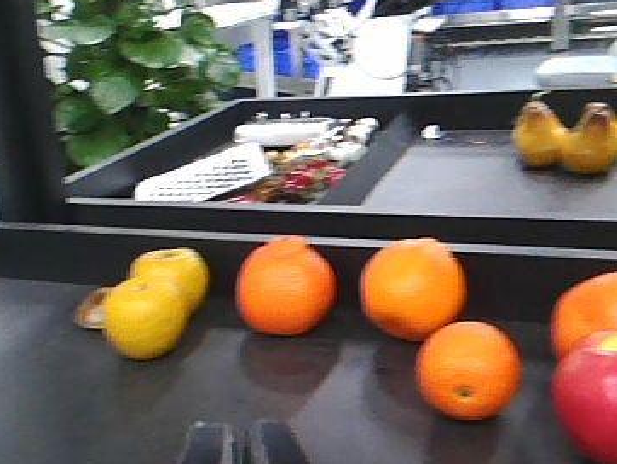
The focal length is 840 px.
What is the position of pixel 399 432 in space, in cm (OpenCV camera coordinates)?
(7.0, 15.6, 65.7)

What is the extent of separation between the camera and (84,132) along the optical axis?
2.476 m

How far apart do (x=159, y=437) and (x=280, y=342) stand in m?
0.191

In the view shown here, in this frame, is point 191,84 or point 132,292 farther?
point 191,84

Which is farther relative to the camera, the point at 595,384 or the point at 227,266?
the point at 227,266

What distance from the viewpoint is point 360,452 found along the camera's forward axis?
63.2 cm

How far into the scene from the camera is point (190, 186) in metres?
1.310

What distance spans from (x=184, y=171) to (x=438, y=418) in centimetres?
81.2

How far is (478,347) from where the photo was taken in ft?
2.141

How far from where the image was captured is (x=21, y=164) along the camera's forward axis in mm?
1069

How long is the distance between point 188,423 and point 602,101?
107.5cm

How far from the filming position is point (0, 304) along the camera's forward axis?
974 mm

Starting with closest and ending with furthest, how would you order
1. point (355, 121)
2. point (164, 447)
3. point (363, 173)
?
point (164, 447) < point (363, 173) < point (355, 121)

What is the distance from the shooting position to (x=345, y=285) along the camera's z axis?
885mm

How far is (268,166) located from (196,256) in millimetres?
427

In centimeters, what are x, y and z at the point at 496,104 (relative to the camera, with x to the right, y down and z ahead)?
(34.0, -23.0, 159.5)

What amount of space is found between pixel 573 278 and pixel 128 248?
1.597 ft

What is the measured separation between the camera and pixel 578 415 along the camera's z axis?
0.580 metres

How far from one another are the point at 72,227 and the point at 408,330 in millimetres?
456

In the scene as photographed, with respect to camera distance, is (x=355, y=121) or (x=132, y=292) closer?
(x=132, y=292)

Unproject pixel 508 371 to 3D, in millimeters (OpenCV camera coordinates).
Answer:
(151, 106, 654)

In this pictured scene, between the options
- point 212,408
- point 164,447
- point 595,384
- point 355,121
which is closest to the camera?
point 595,384

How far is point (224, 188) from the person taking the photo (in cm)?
125.9
